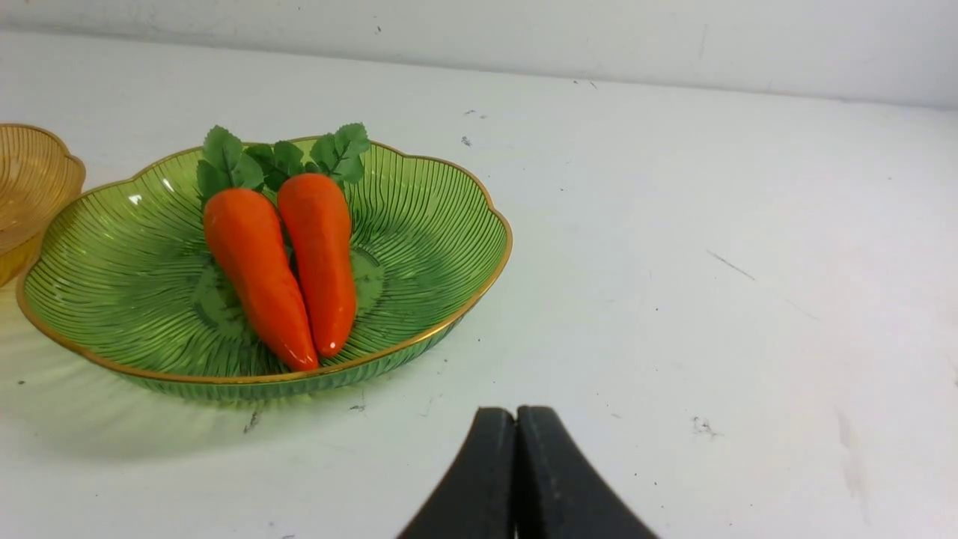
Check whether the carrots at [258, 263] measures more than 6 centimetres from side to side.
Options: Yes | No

No

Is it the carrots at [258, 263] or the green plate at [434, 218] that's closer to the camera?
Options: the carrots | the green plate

the carrots

